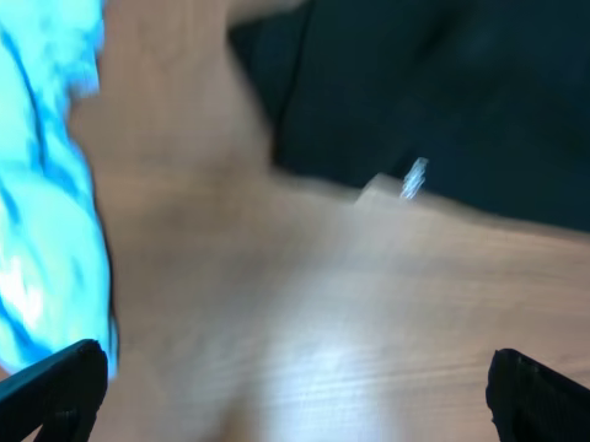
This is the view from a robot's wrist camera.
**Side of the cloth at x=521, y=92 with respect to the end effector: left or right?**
Right

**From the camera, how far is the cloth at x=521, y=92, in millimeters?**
361 millimeters

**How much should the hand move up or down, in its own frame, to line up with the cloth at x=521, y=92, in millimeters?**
Up: 19 millimeters

